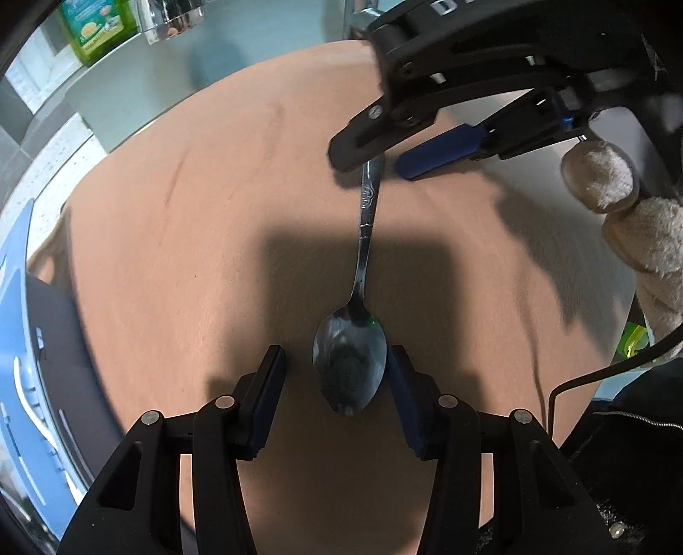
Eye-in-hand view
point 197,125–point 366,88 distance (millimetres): 147
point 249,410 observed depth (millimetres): 76
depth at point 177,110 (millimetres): 171
